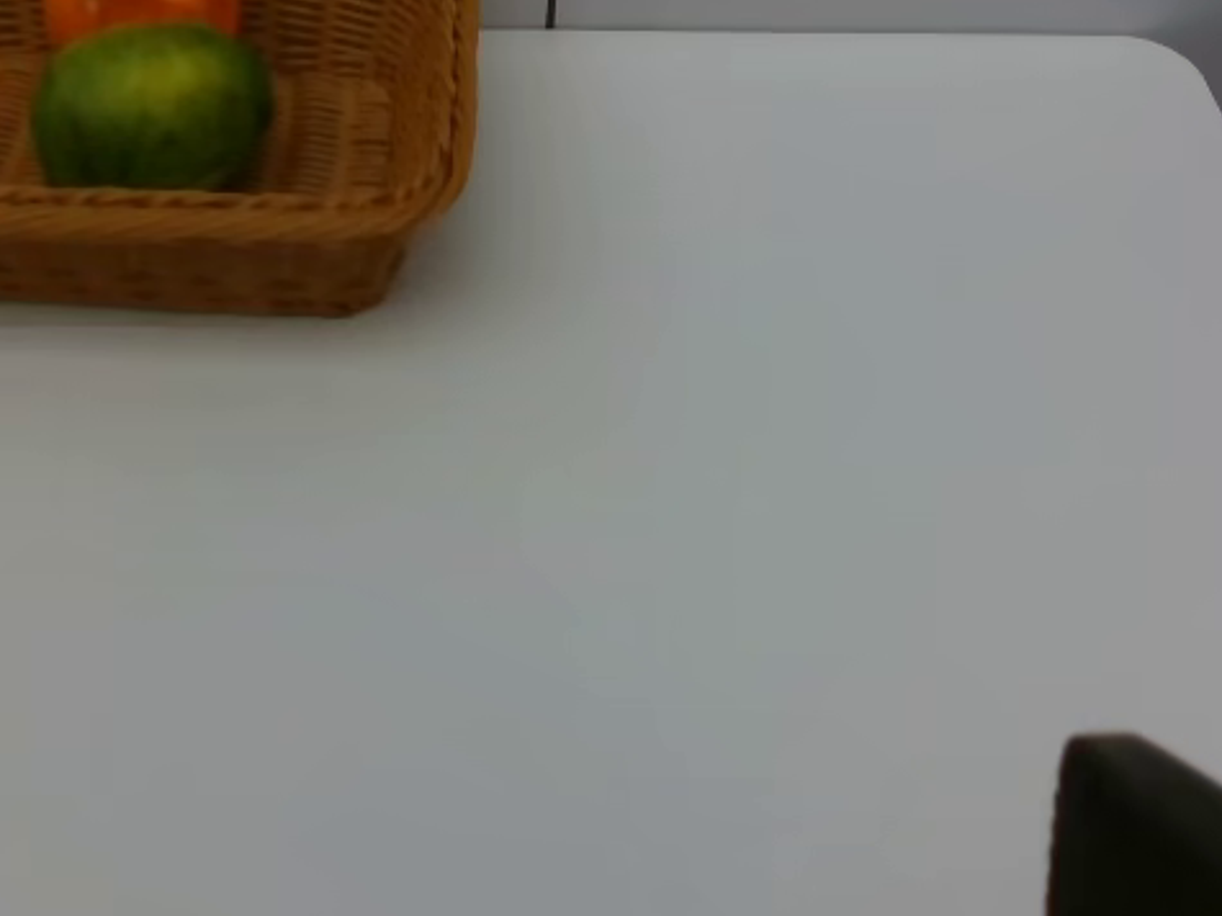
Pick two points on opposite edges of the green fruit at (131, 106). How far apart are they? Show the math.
Real size ≈ 8.0 cm
Edge pixels: (34, 106), (271, 106)
Apparent size = 271 − 34 = 237 px
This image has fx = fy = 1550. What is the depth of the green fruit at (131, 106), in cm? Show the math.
Depth = focal length × real size ÷ apparent size = 1550 × 8.0 ÷ 237 = 52.3 cm
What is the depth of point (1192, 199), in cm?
57.5
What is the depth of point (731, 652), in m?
0.446
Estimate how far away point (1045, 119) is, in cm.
60.8
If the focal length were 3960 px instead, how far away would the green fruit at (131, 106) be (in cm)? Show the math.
Depth = focal length × real size ÷ apparent size = 3960 × 8.0 ÷ 237 = 133.7 cm
